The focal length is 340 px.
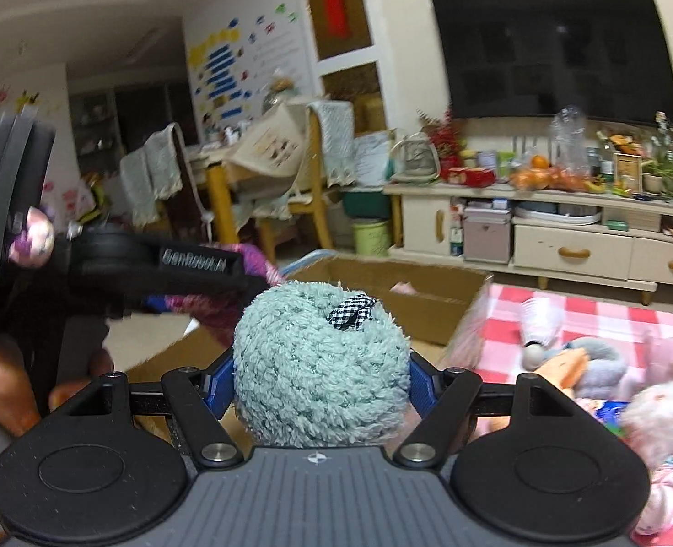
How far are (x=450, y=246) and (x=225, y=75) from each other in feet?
7.117

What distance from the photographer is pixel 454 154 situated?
143.0 cm

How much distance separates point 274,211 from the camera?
1734 mm

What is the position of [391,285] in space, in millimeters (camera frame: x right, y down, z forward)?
(62, 14, 388)

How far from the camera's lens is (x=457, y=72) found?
1282mm

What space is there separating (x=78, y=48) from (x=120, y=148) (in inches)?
56.90

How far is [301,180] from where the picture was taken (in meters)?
1.623

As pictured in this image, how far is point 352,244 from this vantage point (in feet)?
6.393

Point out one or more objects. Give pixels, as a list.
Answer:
- black-and-white checked tag [348, 312]

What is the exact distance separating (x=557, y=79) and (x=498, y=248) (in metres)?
0.772

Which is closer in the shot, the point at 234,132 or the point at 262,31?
the point at 234,132

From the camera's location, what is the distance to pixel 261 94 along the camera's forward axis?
84.99 inches

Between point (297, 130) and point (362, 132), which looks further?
point (362, 132)

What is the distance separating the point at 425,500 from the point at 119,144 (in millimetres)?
4383

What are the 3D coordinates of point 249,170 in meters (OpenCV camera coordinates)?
(-0.402, -0.482, 1.528)

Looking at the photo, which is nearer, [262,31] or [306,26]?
[306,26]

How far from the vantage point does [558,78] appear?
1011mm

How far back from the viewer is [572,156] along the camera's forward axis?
993 mm
